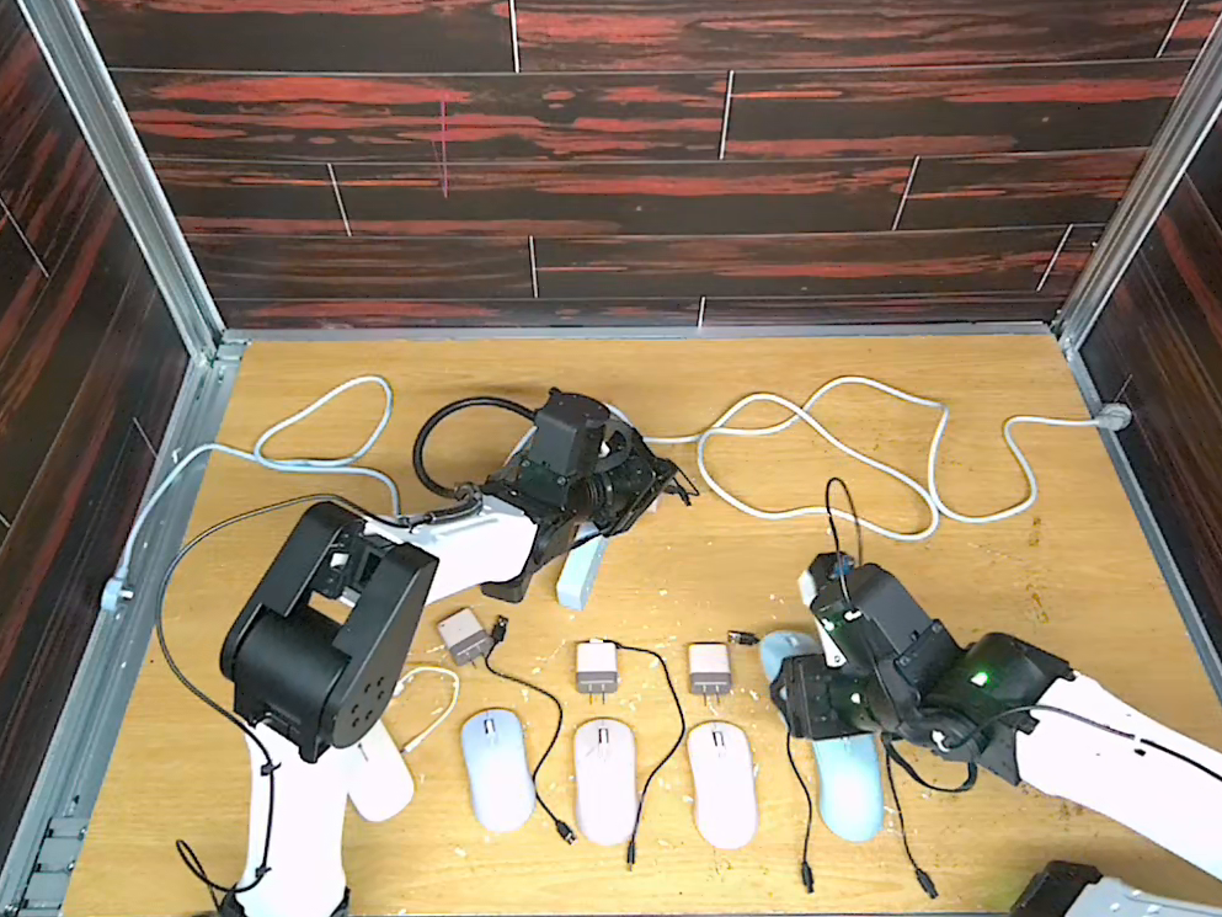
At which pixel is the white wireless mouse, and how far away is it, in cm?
(379, 783), 86.0 cm
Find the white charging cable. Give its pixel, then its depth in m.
(455, 704), 0.897 m
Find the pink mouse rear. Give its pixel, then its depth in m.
(727, 805), 0.834 m
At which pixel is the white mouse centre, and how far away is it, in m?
(494, 742), 0.847 m
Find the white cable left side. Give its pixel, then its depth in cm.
(117, 593), 101.4 cm
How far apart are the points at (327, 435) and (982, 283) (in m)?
0.88
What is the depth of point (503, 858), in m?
0.82
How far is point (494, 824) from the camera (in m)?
0.83
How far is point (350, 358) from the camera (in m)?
1.22
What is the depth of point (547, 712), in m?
0.90
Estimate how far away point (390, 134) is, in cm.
101.1
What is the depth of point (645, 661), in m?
0.93
